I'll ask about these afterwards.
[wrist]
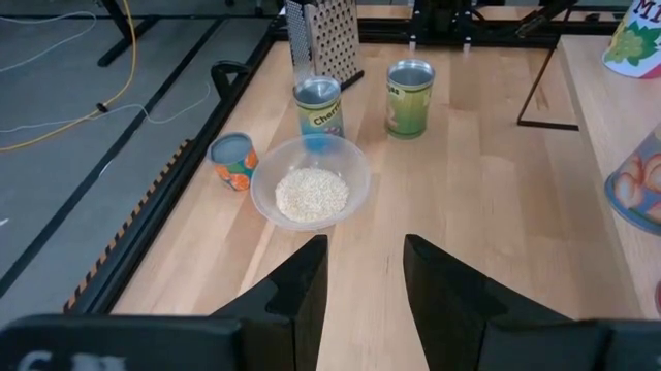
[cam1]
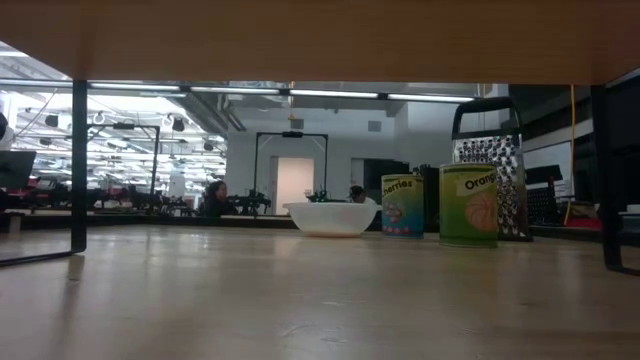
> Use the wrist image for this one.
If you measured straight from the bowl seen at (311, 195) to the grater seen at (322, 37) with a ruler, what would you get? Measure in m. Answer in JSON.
{"value_m": 0.26}
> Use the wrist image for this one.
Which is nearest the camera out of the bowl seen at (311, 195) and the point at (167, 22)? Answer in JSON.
{"value": "bowl seen at (311, 195)"}
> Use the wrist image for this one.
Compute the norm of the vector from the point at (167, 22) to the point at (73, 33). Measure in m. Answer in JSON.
{"value_m": 0.86}
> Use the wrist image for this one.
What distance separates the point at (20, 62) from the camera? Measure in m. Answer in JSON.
{"value_m": 2.66}
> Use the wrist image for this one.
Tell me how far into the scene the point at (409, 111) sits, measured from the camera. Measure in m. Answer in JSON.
{"value_m": 0.49}
